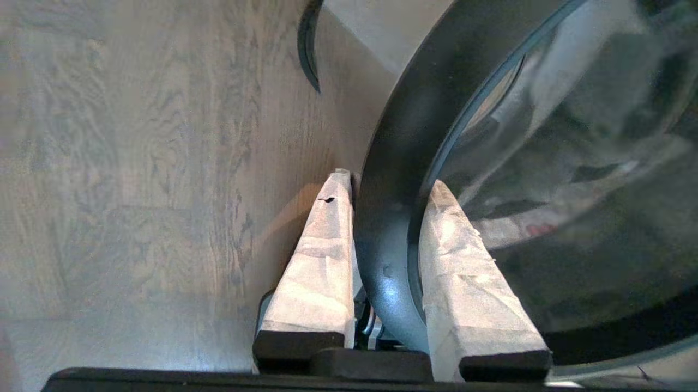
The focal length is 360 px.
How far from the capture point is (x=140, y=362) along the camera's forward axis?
0.876 meters

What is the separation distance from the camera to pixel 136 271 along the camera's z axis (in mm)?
779

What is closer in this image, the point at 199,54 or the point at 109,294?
the point at 199,54

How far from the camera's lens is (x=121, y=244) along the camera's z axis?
748 mm

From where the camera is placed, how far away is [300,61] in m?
0.672

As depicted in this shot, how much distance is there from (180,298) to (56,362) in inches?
13.24

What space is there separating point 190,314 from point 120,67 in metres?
0.555

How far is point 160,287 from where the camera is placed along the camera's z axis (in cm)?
80.4

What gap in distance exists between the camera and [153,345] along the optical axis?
0.869 meters

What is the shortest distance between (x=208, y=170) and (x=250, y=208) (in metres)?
0.117

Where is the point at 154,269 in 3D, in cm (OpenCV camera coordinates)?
(-42.9, 14.7, 78.3)

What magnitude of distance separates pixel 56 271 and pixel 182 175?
1.159ft

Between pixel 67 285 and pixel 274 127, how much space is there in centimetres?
57.2

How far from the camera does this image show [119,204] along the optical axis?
0.715 m

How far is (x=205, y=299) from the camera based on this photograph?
2.745 feet

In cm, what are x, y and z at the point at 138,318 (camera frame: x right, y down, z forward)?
(-49.2, 27.1, 83.0)

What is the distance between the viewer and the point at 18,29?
0.584 metres

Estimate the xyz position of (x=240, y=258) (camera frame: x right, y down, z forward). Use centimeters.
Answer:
(-24.4, 12.7, 80.7)

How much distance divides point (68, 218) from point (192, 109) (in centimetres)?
34.1

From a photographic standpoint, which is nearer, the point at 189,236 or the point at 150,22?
the point at 150,22
